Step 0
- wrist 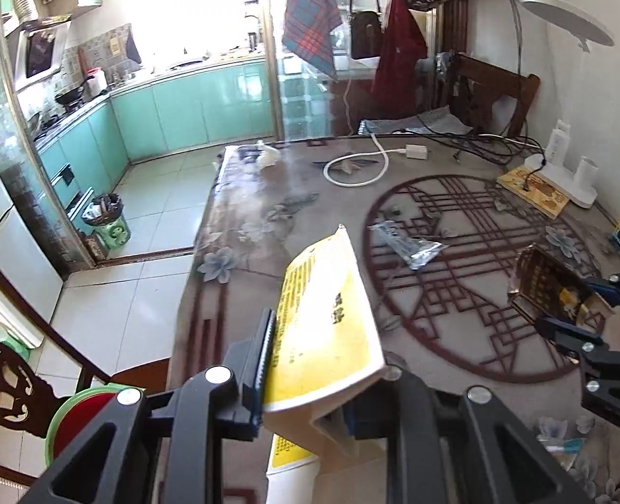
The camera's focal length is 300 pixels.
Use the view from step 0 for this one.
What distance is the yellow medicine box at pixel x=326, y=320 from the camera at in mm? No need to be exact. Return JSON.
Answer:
{"value_mm": 94}
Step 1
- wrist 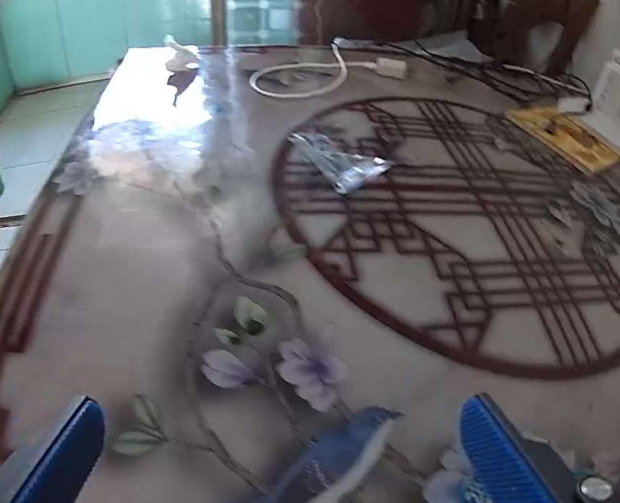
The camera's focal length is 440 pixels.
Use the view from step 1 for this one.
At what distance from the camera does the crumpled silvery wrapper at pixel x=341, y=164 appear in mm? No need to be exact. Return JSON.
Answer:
{"value_mm": 391}
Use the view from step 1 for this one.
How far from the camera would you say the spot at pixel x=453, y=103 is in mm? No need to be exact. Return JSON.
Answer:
{"value_mm": 570}
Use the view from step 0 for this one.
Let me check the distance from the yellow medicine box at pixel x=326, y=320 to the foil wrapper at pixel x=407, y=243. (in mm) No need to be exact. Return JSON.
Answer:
{"value_mm": 317}
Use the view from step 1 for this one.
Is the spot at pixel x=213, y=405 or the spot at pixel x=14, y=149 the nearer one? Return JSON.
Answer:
{"value": "spot at pixel x=213, y=405"}
